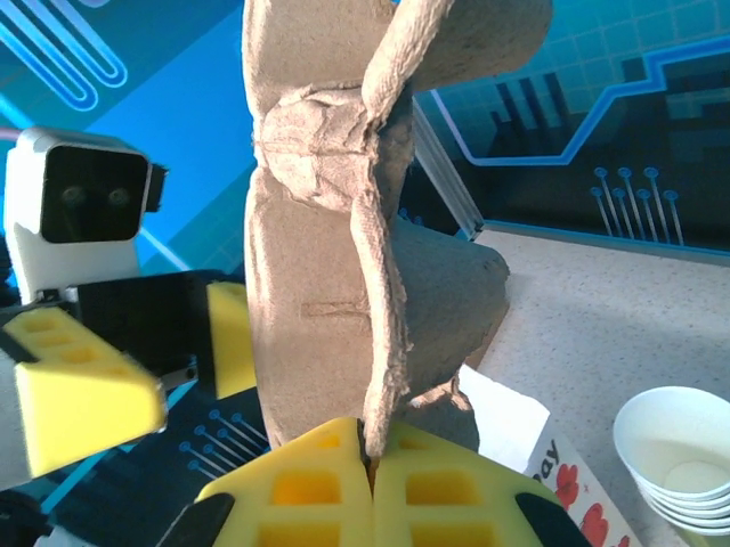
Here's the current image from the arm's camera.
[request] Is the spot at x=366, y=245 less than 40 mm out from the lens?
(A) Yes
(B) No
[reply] B
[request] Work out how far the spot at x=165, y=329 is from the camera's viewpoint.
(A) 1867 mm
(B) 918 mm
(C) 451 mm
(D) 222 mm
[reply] D
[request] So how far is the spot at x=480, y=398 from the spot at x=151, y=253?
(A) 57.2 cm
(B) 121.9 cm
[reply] A
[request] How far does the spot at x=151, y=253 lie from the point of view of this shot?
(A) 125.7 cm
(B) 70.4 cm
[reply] B
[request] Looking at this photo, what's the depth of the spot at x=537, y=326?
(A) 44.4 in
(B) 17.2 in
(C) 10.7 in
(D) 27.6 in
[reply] D
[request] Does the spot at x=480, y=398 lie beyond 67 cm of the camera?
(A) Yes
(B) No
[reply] B
